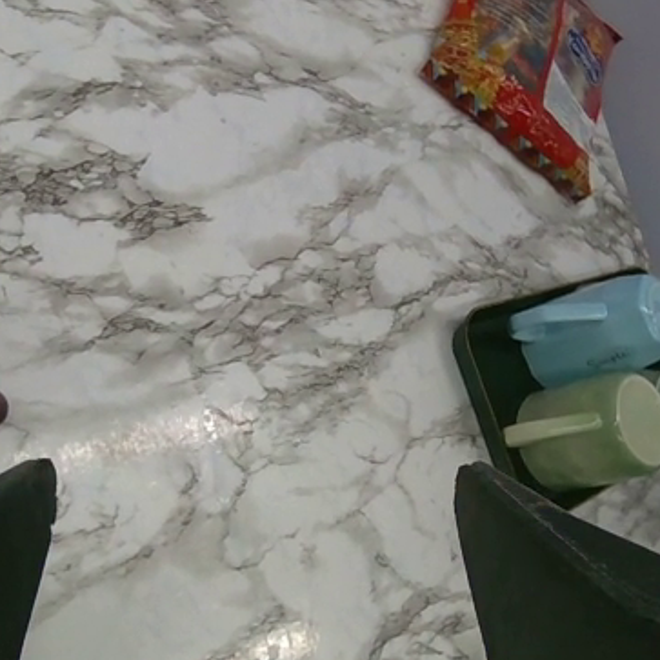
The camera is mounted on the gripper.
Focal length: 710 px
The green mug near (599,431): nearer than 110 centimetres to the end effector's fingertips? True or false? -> true
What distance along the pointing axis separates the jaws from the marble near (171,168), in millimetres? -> 338 millimetres
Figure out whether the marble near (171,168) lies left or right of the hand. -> left
